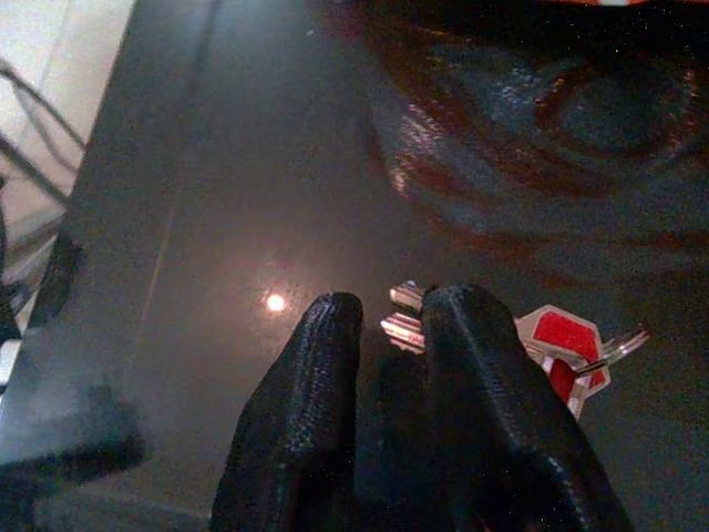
Report the depth value at the keys located at (x=564, y=331). -> 12.9 centimeters from the camera.
Pixel (x=131, y=442) — depth? -> Roughly 14.5 centimeters from the viewpoint.
Camera distance of pixel (x=206, y=50)? -> Somewhere near 19.4 centimeters.
Tell me how far it is between the keys located at (x=564, y=331) and pixel (x=396, y=112). -> Approximately 10.5 centimeters.
